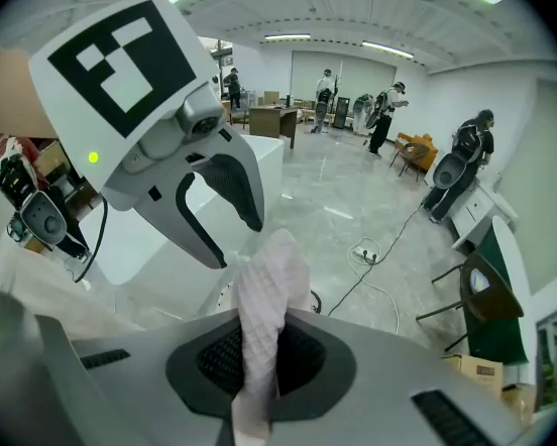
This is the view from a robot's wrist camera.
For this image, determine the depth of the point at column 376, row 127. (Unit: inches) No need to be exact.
105 in.

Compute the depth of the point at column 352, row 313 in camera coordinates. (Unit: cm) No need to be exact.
86 cm.

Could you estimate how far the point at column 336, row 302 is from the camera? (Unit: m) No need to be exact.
0.91 m.

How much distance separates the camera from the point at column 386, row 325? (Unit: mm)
789 mm.

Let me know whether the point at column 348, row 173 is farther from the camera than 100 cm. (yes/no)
Yes.

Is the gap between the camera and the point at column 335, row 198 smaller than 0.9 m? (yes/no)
No.

